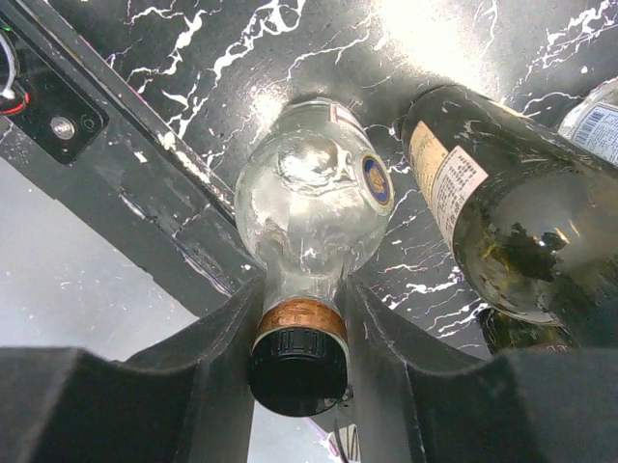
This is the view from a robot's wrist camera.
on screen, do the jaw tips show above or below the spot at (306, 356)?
Above
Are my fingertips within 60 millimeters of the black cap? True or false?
True
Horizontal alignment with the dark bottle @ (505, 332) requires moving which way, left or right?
right
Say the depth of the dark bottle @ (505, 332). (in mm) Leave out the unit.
367
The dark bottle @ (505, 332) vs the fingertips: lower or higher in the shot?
Lower
